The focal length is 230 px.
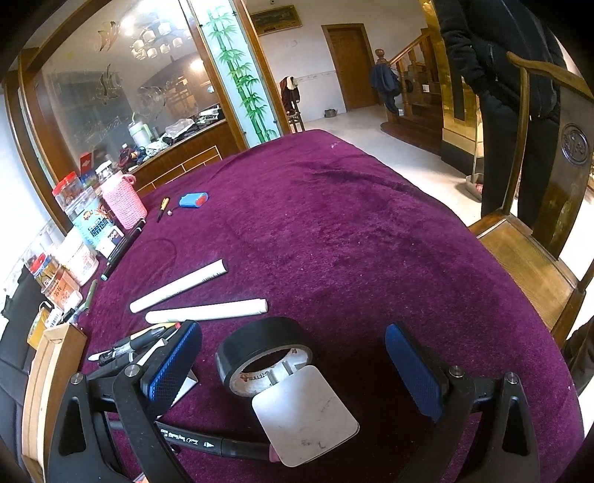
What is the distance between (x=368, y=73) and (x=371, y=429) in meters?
5.322

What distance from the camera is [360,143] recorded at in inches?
95.78

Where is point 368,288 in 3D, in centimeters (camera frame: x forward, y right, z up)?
(17.5, 6.0, -2.6)

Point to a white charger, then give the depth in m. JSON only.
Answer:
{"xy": [304, 412], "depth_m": 0.100}

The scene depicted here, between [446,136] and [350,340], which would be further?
[446,136]

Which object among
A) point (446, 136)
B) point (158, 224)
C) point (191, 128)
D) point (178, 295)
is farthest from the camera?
point (446, 136)

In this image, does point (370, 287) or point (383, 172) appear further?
point (383, 172)

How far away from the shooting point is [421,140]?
2014 mm

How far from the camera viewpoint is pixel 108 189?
1.273 ft

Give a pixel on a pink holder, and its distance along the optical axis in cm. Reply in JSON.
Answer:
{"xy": [124, 204], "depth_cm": 42.9}

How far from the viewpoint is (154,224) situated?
1.400 feet

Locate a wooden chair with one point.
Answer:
[538, 230]

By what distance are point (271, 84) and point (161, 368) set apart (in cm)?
126.3

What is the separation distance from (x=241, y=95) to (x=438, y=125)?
213.8 cm

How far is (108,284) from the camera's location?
0.314 meters

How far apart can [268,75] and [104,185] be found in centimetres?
96.1

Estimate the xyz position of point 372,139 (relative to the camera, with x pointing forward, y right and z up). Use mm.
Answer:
(2461, 980, 1452)

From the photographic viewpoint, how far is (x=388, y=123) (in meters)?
2.642

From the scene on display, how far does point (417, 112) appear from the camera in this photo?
222.4cm

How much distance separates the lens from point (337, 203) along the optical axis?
0.276 meters

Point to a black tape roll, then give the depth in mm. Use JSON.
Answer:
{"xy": [260, 347], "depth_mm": 105}
